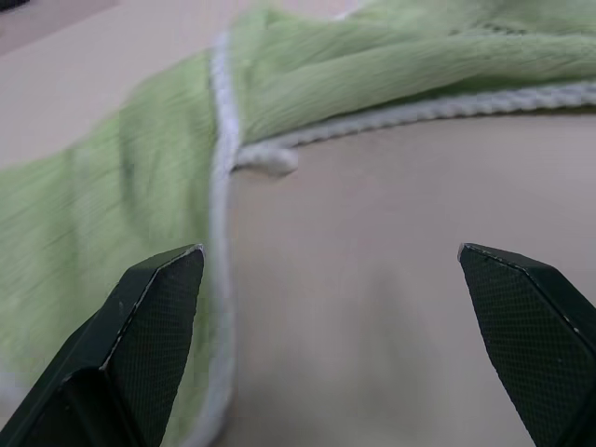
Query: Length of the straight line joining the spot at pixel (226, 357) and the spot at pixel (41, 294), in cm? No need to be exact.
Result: About 9 centimetres, straight-line.
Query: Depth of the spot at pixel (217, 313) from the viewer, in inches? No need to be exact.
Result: Roughly 5 inches.
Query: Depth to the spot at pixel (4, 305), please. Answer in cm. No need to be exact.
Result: The camera is 15 centimetres from the spot at pixel (4, 305).
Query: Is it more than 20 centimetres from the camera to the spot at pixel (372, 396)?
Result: no
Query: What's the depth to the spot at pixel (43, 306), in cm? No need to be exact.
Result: Close to 15 centimetres.
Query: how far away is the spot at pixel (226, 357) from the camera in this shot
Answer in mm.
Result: Estimated at 125 millimetres.
